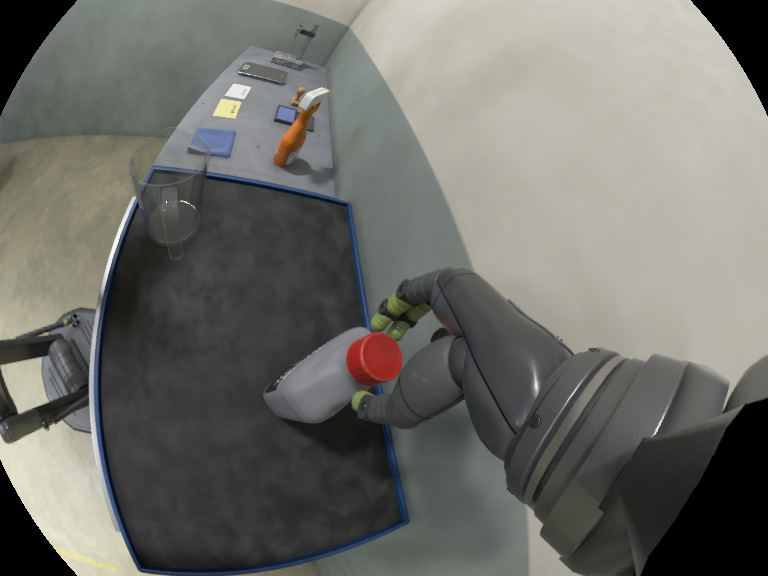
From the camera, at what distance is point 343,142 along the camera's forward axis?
66.8 centimetres

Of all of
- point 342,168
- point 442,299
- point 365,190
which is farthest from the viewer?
point 342,168

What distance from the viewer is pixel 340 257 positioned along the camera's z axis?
1.624 ft

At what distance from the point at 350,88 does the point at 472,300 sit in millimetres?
947

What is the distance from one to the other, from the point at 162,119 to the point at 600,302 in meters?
2.41

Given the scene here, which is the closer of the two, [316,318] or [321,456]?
[321,456]

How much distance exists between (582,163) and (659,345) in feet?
0.60

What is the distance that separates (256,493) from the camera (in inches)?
9.18

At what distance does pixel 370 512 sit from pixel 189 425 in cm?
30.7

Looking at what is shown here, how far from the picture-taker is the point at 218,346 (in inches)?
11.78

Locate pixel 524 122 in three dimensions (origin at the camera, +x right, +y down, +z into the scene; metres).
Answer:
(0.169, -0.200, 0.227)

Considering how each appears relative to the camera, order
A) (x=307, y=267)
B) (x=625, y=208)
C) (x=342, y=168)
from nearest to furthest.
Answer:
(x=625, y=208) < (x=307, y=267) < (x=342, y=168)

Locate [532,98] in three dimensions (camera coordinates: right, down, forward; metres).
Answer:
(0.183, -0.234, 0.212)

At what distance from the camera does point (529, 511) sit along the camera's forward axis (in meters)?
0.17

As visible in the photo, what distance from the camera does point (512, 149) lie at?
245 millimetres

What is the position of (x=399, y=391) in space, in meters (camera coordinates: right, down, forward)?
(0.007, 0.047, 0.108)

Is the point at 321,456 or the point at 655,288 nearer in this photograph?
the point at 655,288

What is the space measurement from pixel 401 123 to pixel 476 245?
1.060ft

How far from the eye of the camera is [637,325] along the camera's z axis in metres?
0.14

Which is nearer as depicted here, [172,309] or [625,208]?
[625,208]

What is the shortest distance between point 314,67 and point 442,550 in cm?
193.5

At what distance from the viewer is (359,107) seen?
0.61 m

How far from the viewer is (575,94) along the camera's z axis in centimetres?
16.6
